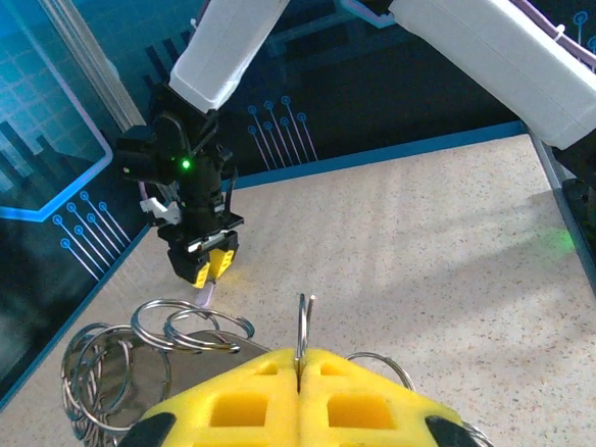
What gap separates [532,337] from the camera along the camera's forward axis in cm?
35.2

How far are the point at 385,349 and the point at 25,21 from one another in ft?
2.577

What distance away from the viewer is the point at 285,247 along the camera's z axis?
59.5 centimetres

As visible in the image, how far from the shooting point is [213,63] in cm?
38.0

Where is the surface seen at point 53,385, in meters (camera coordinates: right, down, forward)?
(-0.335, 0.222, 0.533)

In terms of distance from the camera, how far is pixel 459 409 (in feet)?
1.068

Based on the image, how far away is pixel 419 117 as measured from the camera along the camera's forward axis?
70.0cm

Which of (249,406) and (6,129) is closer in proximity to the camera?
(249,406)

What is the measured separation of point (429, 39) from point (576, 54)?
13.4 cm

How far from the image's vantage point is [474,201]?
0.524 m

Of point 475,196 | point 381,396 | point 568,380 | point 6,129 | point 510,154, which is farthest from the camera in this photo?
point 6,129

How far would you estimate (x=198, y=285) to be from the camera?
55.6cm

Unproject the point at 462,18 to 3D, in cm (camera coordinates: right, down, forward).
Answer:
(12.6, -15.7, 30.3)

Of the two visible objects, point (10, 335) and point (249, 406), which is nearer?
point (249, 406)

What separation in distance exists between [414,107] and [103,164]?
23.86 inches

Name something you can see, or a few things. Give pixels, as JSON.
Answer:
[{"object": "keyring", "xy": [302, 324]}]

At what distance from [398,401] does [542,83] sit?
336 mm

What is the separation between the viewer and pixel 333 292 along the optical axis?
0.485 meters
